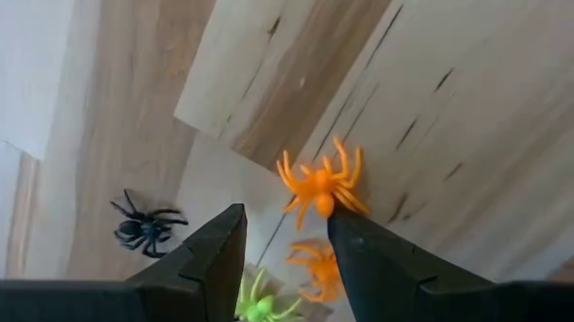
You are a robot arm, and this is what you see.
**Question:** To get the tool pointing straight at the orange spider at column 321, row 187, which way do I go and by how much, in centimeters?
**Answer:** 0.8 to the right; 1.5 up

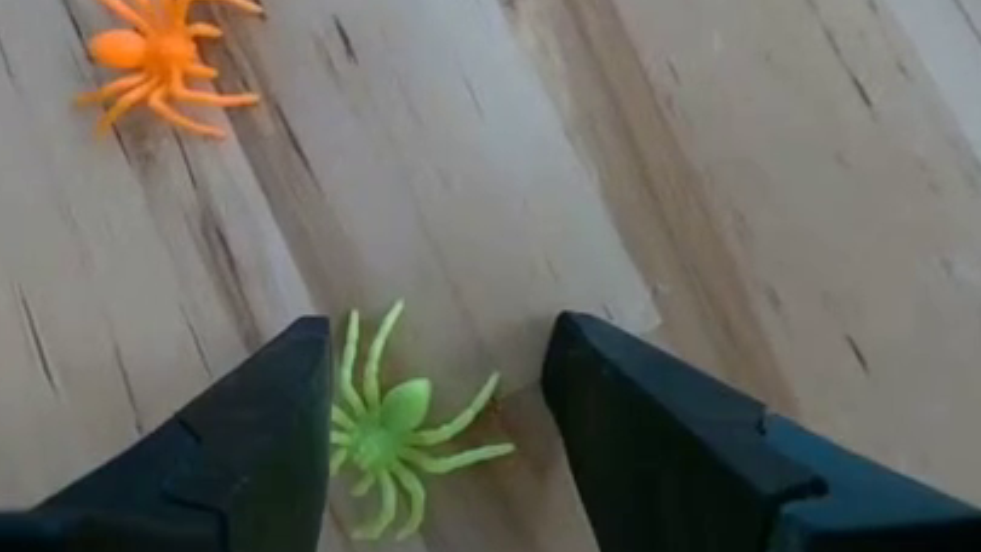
**Question:** To get the tool pointing straight at the orange spider at column 163, row 52, which way do I go and by how much, in centimeters?
**Answer:** 3.8 to the left; 4.0 up

